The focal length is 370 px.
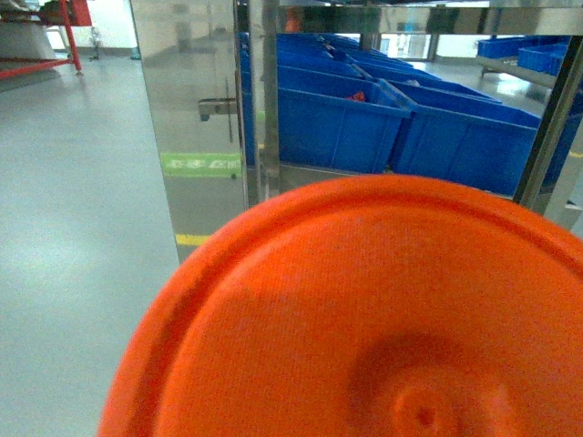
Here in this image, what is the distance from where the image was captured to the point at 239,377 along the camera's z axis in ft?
0.25

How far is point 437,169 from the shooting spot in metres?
0.88

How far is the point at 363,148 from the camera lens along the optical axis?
2.763 ft

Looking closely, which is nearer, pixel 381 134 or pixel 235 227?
pixel 235 227

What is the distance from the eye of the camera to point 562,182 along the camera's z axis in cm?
71.6

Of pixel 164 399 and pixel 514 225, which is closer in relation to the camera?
pixel 164 399

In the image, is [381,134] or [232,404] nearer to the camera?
[232,404]

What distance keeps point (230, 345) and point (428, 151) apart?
86.0cm

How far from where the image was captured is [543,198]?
747 millimetres

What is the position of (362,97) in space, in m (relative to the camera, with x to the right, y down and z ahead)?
(0.183, -0.366, 1.046)

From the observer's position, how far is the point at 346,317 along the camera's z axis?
0.08 meters

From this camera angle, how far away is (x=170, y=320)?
0.08 metres

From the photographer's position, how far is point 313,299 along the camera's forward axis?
0.278 ft

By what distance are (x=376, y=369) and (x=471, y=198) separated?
0.175ft

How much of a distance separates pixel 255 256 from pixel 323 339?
2.6 cm

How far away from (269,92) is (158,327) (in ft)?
1.97

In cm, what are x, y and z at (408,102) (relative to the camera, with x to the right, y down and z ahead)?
(24.8, -27.7, 81.9)
